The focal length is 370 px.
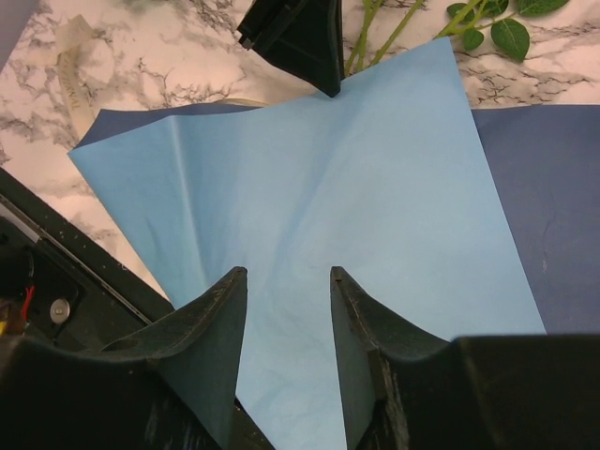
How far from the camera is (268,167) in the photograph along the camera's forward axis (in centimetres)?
37.2

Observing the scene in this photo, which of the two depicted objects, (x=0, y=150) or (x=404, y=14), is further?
(x=0, y=150)

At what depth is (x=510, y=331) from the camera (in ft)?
0.919

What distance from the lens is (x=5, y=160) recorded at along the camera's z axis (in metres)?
0.512

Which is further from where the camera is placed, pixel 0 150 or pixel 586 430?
pixel 0 150

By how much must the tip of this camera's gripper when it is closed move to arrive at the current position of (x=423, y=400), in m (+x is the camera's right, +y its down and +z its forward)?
(0.021, 0.001, -0.105)

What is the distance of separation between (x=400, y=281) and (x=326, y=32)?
0.683ft

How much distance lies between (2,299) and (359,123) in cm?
46.2

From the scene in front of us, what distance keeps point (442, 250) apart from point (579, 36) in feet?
0.686

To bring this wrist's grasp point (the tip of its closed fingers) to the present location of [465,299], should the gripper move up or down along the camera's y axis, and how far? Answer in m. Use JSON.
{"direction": "down", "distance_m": 0.039}

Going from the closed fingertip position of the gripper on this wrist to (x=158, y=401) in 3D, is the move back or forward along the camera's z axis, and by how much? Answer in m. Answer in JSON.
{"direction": "back", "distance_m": 0.090}

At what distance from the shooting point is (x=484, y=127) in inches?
12.25

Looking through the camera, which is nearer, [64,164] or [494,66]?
[494,66]

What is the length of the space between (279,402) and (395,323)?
0.279 metres

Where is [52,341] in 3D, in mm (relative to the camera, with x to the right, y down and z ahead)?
(-287, 132, 418)

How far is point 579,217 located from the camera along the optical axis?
278mm

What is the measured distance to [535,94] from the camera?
303 mm

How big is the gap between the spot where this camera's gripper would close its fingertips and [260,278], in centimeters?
21.1

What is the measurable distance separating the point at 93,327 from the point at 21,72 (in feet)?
1.317

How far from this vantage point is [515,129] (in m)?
0.303

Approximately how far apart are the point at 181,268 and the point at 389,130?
250 millimetres

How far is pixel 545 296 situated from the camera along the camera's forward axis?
0.277 m

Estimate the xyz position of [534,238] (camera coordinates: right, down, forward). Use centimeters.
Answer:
(18.2, 0.9, 28.5)

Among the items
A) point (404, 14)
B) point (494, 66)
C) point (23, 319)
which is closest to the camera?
point (494, 66)

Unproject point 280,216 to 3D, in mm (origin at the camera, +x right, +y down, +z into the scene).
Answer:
(-21, -11, 359)

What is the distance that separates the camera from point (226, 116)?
0.400m

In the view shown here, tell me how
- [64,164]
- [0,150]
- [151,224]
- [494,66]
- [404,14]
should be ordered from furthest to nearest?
[0,150] → [64,164] → [151,224] → [404,14] → [494,66]
